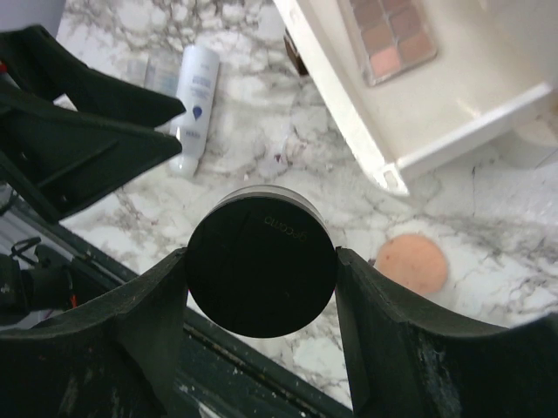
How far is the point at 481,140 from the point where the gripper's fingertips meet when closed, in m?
0.13

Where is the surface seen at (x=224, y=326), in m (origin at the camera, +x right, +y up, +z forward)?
(-0.024, -0.048, 0.143)

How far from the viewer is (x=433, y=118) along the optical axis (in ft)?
0.76

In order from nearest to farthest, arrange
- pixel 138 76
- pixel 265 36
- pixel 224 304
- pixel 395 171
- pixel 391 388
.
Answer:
1. pixel 391 388
2. pixel 224 304
3. pixel 395 171
4. pixel 265 36
5. pixel 138 76

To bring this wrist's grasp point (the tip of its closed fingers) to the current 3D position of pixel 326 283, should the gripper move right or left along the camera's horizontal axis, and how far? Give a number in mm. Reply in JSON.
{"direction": "right", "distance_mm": 24}

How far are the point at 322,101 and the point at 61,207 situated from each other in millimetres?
267

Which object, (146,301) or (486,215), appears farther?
(486,215)

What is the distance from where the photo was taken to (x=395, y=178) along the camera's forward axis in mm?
178

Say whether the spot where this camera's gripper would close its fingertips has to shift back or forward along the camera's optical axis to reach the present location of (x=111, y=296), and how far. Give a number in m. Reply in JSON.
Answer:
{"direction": "back", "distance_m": 0.057}

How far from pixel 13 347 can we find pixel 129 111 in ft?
0.89

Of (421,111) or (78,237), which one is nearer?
(421,111)

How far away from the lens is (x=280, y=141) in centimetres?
38.5

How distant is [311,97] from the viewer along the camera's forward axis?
37.2 cm

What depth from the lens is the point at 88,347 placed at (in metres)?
0.06

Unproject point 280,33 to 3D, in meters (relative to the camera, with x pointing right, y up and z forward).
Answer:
(-0.002, 0.208, 0.396)

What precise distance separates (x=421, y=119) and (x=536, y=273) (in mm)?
160

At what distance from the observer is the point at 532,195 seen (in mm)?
276

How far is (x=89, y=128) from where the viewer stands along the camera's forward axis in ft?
0.62

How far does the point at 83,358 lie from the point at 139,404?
3.3cm

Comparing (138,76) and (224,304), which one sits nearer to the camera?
(224,304)

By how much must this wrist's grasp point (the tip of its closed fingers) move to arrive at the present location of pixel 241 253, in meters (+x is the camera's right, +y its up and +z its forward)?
(-0.010, 0.003, -0.014)

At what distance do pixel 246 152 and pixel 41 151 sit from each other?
23.8 cm

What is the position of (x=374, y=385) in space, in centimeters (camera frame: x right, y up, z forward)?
(2.5, -4.7, 9.1)

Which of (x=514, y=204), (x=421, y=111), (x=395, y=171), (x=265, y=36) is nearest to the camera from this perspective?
(x=395, y=171)

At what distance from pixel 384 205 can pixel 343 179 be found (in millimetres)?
50

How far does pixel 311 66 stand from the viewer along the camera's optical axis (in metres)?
0.21

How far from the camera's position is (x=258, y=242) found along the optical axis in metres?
0.13
